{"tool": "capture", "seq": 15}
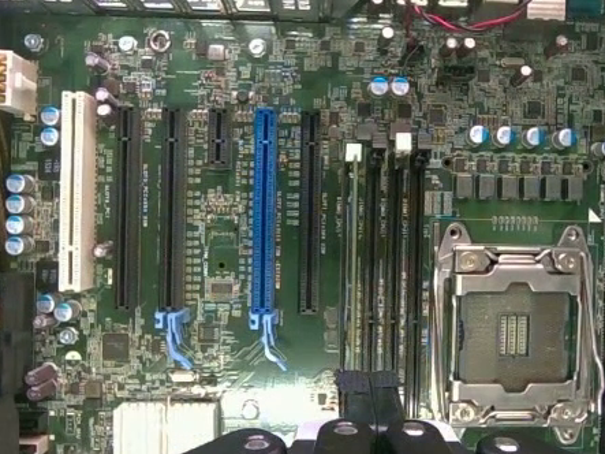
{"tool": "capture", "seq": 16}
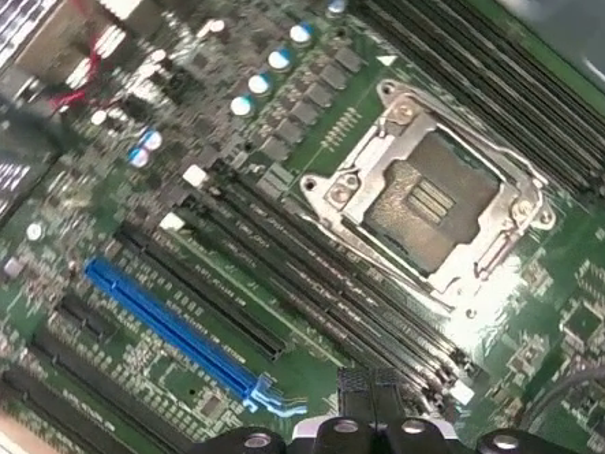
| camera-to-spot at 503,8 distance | 9.4 inches |
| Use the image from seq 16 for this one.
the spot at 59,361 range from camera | 9.6 inches |
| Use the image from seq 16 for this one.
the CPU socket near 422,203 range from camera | 9.5 inches |
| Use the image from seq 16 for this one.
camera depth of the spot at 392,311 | 9.5 inches |
